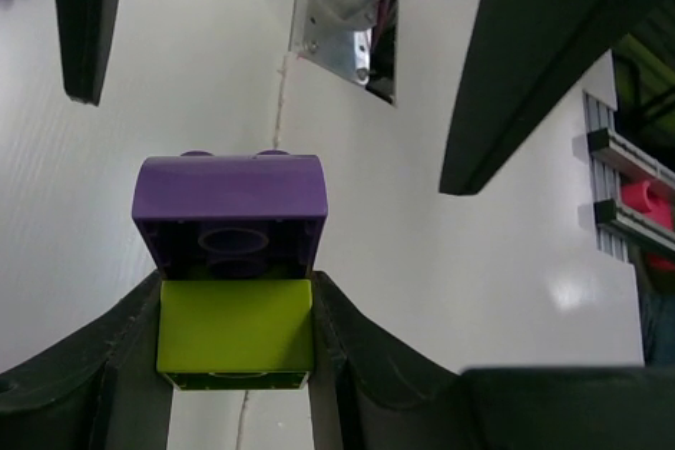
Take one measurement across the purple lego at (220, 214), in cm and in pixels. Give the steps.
Real span: about 3.1 cm
Opposite edges: (133, 214), (326, 214)
Span in the image = 326 - 133 = 193 px
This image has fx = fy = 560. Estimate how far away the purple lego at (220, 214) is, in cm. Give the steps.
Depth = focal length * real span / span in the image = 560 * 3.1 / 193 = 9.0 cm
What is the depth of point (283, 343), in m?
0.115
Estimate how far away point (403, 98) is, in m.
0.569
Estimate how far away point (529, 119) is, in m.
0.117
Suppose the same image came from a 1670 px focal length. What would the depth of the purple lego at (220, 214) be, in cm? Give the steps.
Depth = focal length * real span / span in the image = 1670 * 3.1 / 193 = 26.8 cm
